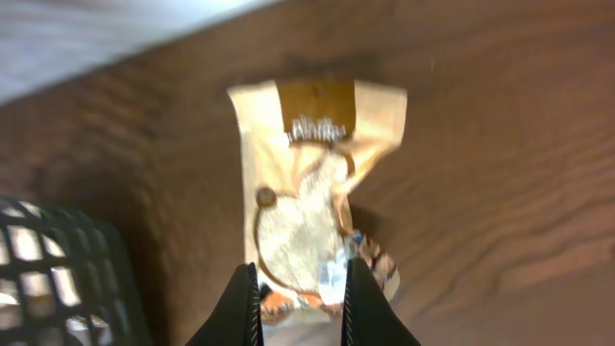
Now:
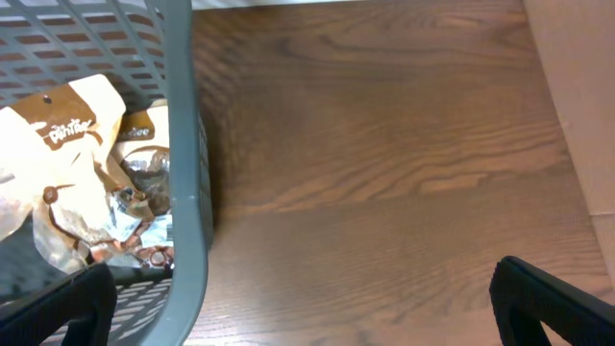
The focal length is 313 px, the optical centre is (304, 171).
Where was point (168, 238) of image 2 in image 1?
out of view
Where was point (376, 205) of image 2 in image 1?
[427, 327]
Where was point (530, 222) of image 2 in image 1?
out of view
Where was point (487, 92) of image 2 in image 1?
[596, 77]
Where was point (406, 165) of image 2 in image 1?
[469, 246]
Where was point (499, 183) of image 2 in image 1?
out of view
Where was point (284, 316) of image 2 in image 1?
out of view
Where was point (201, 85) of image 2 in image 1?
[123, 181]
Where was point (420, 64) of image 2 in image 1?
[459, 59]
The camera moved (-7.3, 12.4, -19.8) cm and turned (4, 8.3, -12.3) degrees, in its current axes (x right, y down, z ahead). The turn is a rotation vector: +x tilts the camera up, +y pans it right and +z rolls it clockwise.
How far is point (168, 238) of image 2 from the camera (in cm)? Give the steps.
Match in image 1: out of view, so can't triangulate
Depth by eye ≈ 38.5 cm
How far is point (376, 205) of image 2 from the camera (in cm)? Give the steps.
Match in image 1: (427, 327)
Lens distortion: small
Without the rotation = (427, 327) rotated by (-4, -8.3, 12.3) degrees = (344, 367)
Shift in y = 367 - 205 = 162 px
Pixels from centre = 367 - 171 = 196 px
Depth = (focal length × move down - pixels from centre × move ahead) / shift = (313 × 12.4 - 196 × (-19.8)) / 162 = (3881.2 - (-3880.8)) / 162 = 7762 / 162 = 47.9 cm
